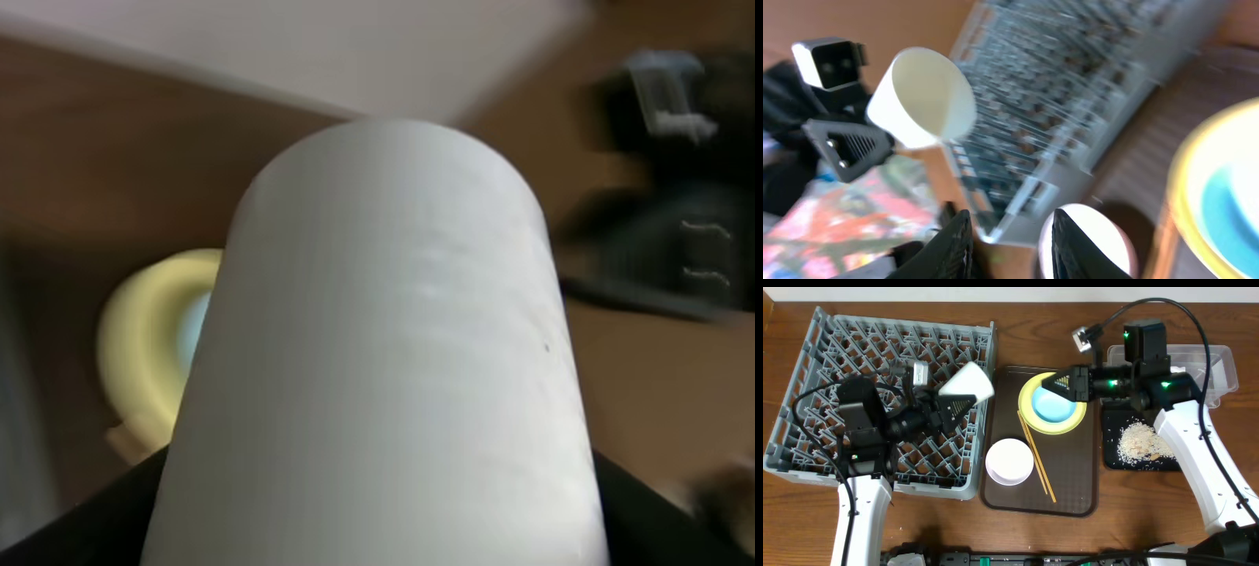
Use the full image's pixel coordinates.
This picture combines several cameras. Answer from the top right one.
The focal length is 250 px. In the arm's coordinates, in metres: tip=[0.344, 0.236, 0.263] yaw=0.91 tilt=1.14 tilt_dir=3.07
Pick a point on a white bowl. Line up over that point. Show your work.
White bowl: pixel (1104, 236)
Going straight down, the gripper lands at: (1209, 246)
Gap right in the image ~ -0.087 m
Gap up in the image ~ 0.009 m
Image right, in the arm's axes = (cos(yaw), sin(yaw)) = (cos(0.91), sin(0.91)) = (0.614, 0.790)
Image up, in the arm's axes = (-sin(yaw), cos(yaw)) = (-0.790, 0.614)
Move = gap right * image right + gap up * image up = -0.087 * (0.614, 0.790) + 0.009 * (-0.790, 0.614) = (-0.061, -0.063) m
Target = tip + move = (0.344, 0.236) + (-0.061, -0.063) = (0.283, 0.173) m
Distance to move = sqrt((-0.061)**2 + (-0.063)**2) = 0.088 m
Lined up before the move (within 0.02 m)? 0.088 >= 0.02, so no
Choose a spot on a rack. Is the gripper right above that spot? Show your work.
Rack: pixel (1074, 92)
Going straight down, the gripper lands at: (1209, 246)
Gap right in the image ~ -0.129 m
Gap up in the image ~ 0.244 m
Image right, in the arm's axes = (cos(yaw), sin(yaw)) = (cos(0.91), sin(0.91)) = (0.614, 0.790)
Image up, in the arm's axes = (-sin(yaw), cos(yaw)) = (-0.790, 0.614)
Move = gap right * image right + gap up * image up = -0.129 * (0.614, 0.790) + 0.244 * (-0.790, 0.614) = (-0.272, 0.048) m
Target = tip + move = (0.344, 0.236) + (-0.272, 0.048) = (0.072, 0.284) m
Distance to move = sqrt((-0.272)**2 + 0.048**2) = 0.276 m
Lined up (within 0.02 m)? 0.276 >= 0.02, so no
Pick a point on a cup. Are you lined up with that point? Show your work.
Cup: pixel (922, 97)
Going straight down, the gripper lands at: (1209, 246)
Gap right in the image ~ -0.088 m
Gap up in the image ~ 0.098 m
Image right, in the arm's axes = (cos(yaw), sin(yaw)) = (cos(0.91), sin(0.91)) = (0.614, 0.790)
Image up, in the arm's axes = (-sin(yaw), cos(yaw)) = (-0.790, 0.614)
Move = gap right * image right + gap up * image up = -0.088 * (0.614, 0.790) + 0.098 * (-0.790, 0.614) = (-0.131, -0.009) m
Target = tip + move = (0.344, 0.236) + (-0.131, -0.009) = (0.213, 0.227) m
Distance to move = sqrt((-0.131)**2 + (-0.009)**2) = 0.131 m
Lined up (within 0.02 m)? 0.131 >= 0.02, so no
